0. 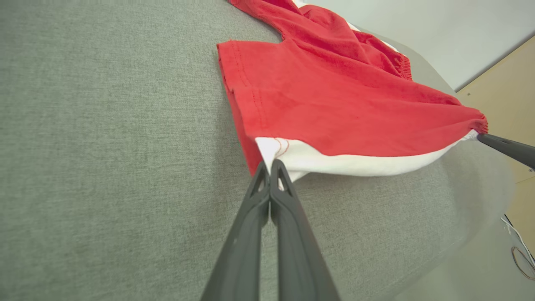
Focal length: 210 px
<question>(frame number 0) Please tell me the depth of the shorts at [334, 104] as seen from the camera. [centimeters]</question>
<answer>20.2 cm</answer>
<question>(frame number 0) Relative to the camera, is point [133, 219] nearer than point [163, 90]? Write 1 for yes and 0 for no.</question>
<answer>1</answer>
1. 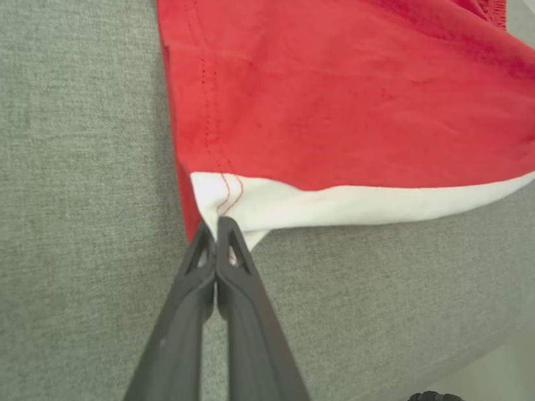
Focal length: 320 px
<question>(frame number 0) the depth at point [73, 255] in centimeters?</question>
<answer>9.3 cm</answer>
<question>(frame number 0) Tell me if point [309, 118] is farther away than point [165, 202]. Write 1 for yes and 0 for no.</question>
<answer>1</answer>
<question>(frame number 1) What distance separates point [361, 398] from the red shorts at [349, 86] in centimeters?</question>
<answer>14.8 cm</answer>
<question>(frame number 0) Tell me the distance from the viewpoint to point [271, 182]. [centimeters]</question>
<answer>8.5 cm</answer>
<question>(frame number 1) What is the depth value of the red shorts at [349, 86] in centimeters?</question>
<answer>17.2 cm</answer>
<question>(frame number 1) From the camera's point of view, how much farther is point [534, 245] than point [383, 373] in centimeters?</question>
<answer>8.6 cm</answer>
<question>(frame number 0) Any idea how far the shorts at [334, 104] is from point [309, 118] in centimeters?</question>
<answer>4.8 cm</answer>
